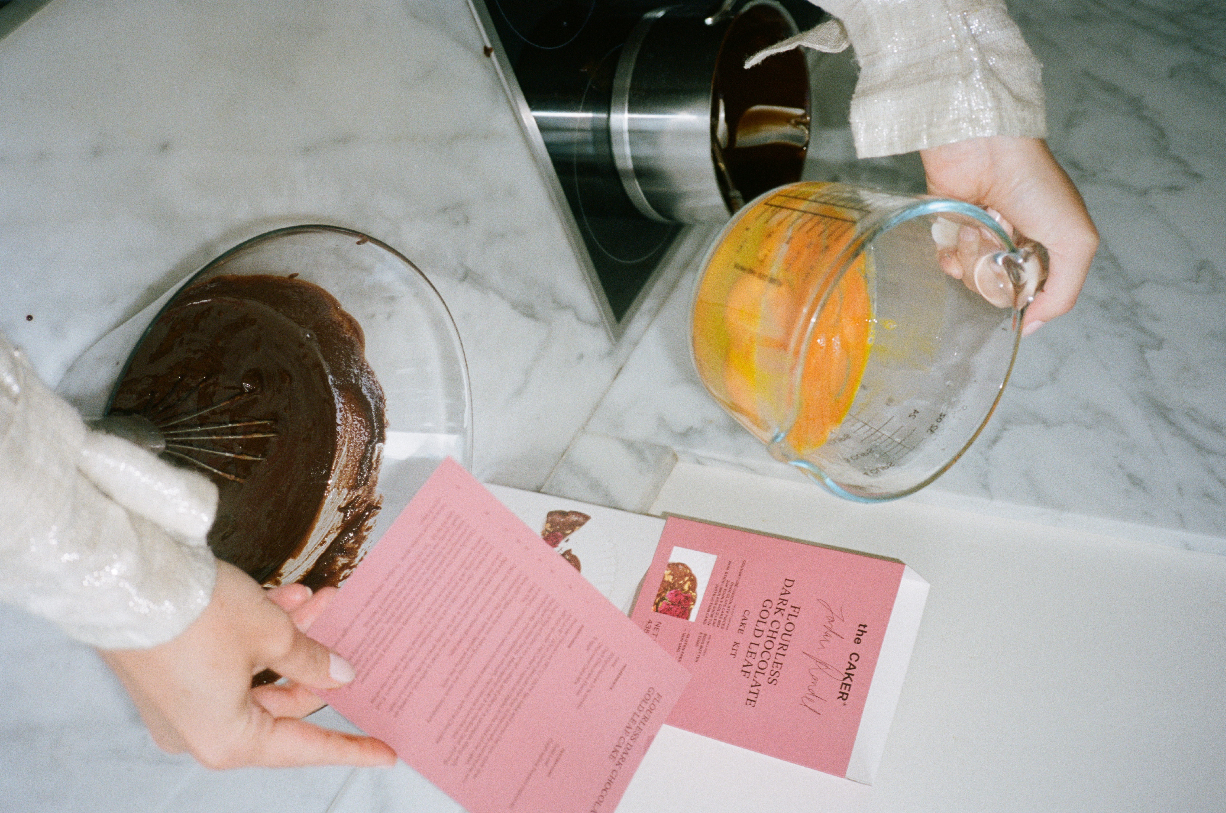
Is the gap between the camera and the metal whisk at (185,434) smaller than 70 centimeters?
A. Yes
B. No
A

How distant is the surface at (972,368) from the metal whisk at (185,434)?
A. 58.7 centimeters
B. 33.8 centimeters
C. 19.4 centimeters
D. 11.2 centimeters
A

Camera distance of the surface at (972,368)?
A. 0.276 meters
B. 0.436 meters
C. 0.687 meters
C

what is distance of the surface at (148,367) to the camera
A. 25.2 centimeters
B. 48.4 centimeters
B

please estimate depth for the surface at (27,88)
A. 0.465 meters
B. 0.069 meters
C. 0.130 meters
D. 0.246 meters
A

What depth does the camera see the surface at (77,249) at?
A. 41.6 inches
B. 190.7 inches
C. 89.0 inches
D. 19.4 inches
D

